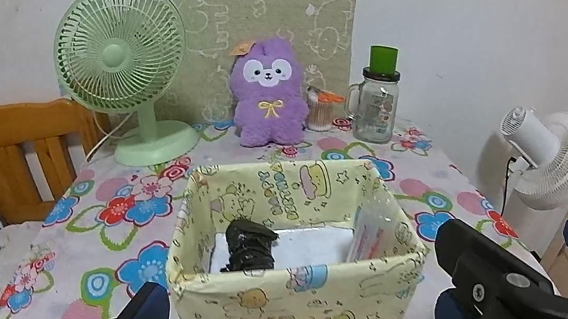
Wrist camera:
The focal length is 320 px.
the purple plush toy at (266, 78) real width ... 12.3 cm
distant one of the white fan at (556, 146), the green fan at (119, 47) ... the white fan
